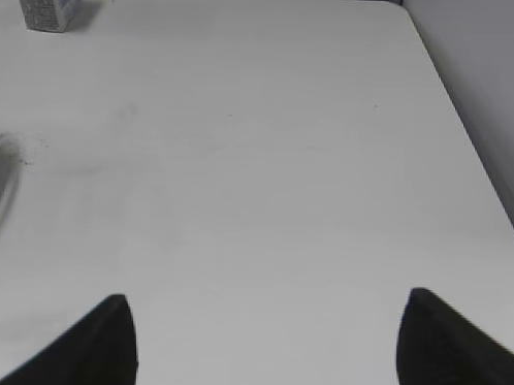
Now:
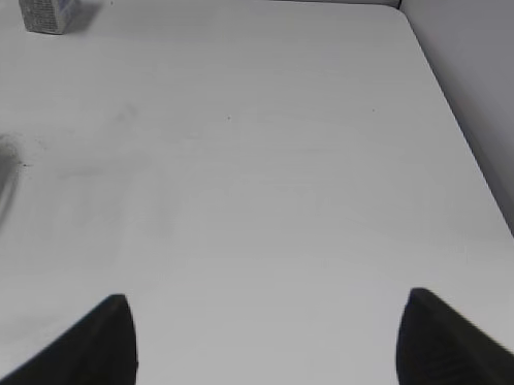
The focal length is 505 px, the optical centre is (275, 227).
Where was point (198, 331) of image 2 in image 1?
[200, 330]
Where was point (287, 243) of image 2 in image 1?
[289, 241]
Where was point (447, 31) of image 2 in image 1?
[450, 27]
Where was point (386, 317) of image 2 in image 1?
[388, 315]
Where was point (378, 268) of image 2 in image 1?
[380, 266]
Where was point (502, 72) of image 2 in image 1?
[505, 69]
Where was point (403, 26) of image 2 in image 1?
[404, 22]
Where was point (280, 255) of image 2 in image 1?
[281, 253]
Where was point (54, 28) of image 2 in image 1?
[55, 26]
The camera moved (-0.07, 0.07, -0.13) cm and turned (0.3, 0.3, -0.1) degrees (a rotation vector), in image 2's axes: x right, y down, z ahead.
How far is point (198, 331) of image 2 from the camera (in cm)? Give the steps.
Match in image 1: (200, 330)
Lens distortion: small
With the camera's turn undone = (200, 330) rotated by (-0.3, -0.3, 0.1) degrees = (197, 333)
Disparity in y = 333 − 331 = 2 px, too small to triangulate
Depth by eye ≈ 33.4 cm
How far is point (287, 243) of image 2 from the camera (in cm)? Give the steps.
Match in image 1: (289, 241)
Lens distortion: small
With the camera's turn undone = (289, 241) rotated by (-0.3, -0.3, 0.1) degrees = (286, 244)
Disparity in x = 286 − 287 = -1 px, too small to triangulate
Depth by eye ≈ 38.7 cm
